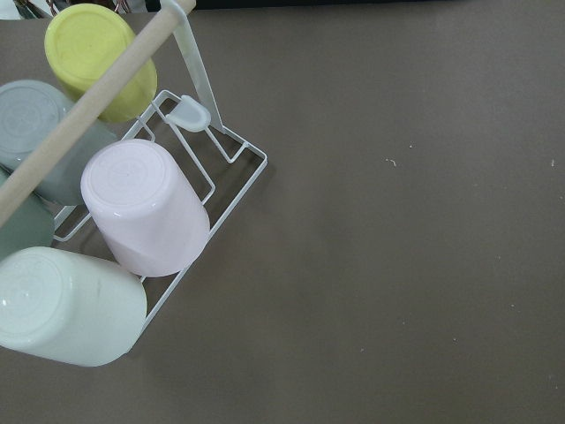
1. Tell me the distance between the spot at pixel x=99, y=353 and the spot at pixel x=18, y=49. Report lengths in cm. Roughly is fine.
Straight line: 36 centimetres.
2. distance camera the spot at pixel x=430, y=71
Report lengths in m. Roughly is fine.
About 0.44 metres from the camera.
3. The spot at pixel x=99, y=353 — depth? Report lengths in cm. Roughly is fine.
About 26 centimetres from the camera.
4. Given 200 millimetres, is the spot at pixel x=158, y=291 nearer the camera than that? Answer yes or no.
No
